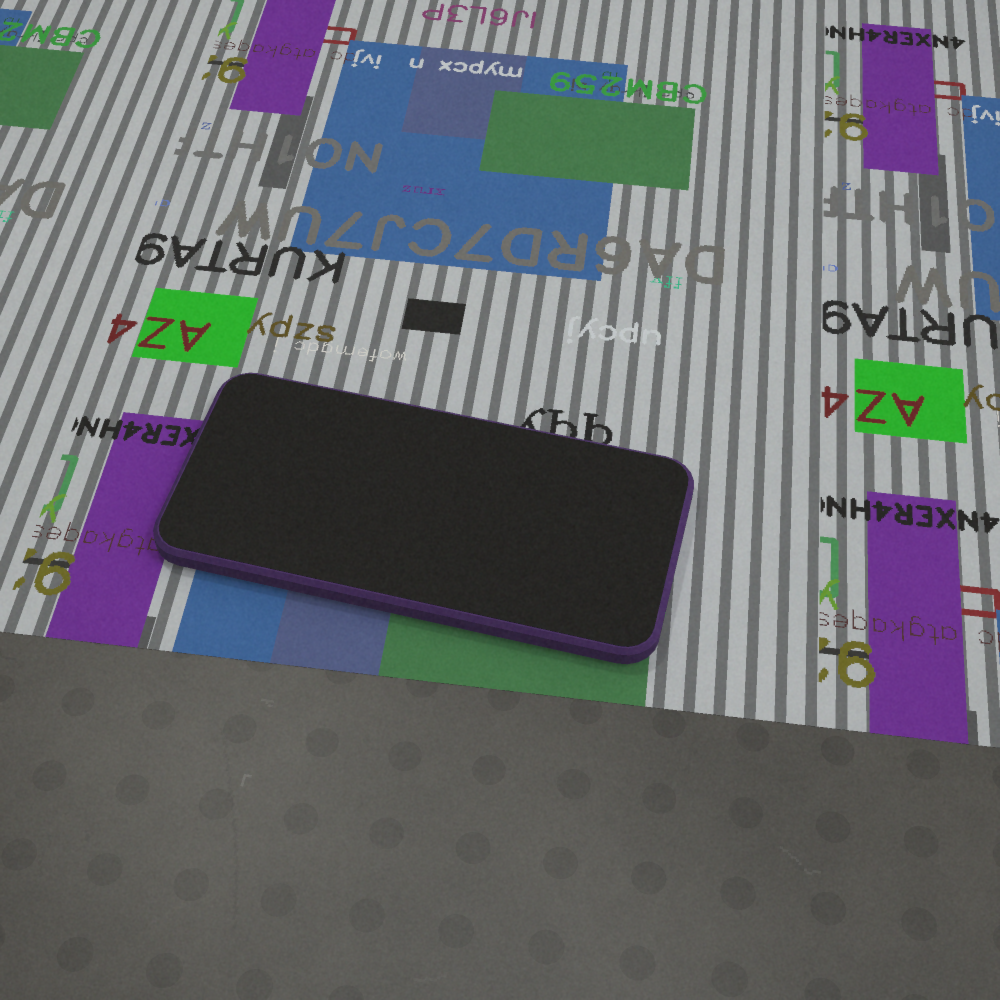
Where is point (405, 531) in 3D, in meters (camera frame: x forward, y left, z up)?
(0.506, 0.029, -0.010)

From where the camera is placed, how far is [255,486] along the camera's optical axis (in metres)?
0.516

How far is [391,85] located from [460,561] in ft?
0.779

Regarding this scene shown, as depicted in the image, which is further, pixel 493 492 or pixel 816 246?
pixel 816 246

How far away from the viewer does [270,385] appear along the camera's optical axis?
54.1cm

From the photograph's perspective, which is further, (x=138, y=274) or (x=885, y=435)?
(x=138, y=274)

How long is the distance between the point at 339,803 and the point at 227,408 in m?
0.145

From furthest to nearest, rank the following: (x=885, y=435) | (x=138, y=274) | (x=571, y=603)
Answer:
(x=138, y=274) → (x=885, y=435) → (x=571, y=603)

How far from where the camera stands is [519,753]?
46.9 centimetres

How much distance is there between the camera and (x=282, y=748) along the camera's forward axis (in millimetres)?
469

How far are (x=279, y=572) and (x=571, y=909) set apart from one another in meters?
0.135

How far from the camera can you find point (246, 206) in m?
0.605

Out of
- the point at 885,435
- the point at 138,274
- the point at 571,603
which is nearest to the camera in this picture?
the point at 571,603

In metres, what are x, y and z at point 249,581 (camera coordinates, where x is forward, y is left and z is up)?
(0.504, 0.077, -0.025)

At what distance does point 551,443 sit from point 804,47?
0.789 ft

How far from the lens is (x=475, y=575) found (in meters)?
0.496

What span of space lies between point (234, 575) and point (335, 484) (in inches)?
1.71

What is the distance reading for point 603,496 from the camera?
0.515m

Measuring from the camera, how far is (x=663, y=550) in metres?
0.503

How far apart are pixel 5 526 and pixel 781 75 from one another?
0.350m

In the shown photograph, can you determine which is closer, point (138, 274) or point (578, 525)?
point (578, 525)

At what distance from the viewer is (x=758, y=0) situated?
0.684 metres

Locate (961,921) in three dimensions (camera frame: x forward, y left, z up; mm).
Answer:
(440, -124, -113)
